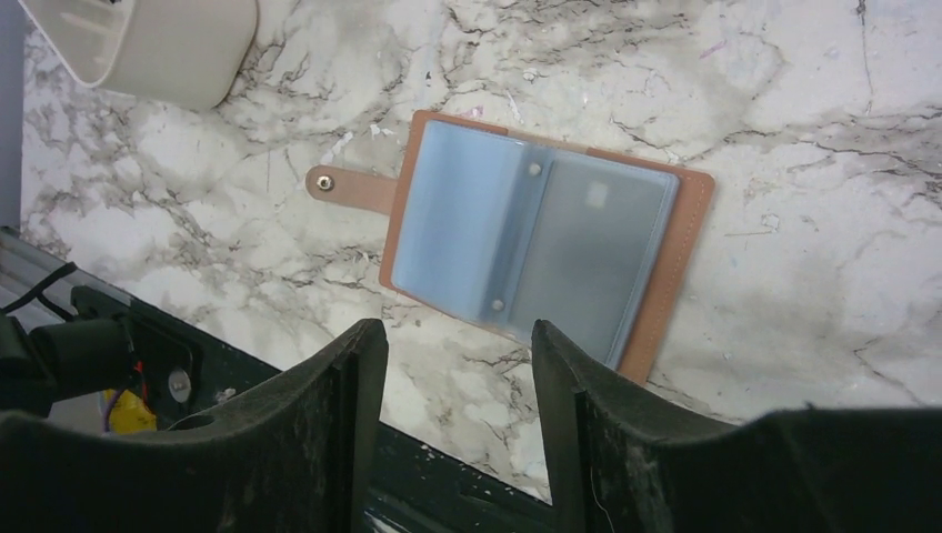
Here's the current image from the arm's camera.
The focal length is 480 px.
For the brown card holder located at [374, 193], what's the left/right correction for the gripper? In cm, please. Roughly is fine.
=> Something like 5 cm left.
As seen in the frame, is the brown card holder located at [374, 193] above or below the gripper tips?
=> The brown card holder located at [374, 193] appears above the gripper tips in the frame.
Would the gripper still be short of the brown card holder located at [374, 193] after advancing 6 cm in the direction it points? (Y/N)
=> Y
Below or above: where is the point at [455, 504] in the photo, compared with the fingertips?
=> In the photo, the point at [455, 504] is below the fingertips.
